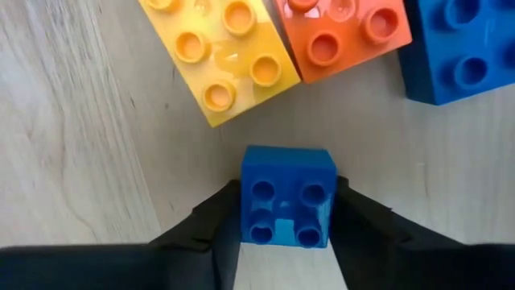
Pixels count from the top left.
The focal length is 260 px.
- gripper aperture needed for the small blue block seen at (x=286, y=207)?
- roughly 3.0 centimeters
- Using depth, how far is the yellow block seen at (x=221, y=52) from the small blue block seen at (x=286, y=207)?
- roughly 5.2 centimeters
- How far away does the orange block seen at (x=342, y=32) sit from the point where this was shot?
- roughly 6.5 centimeters
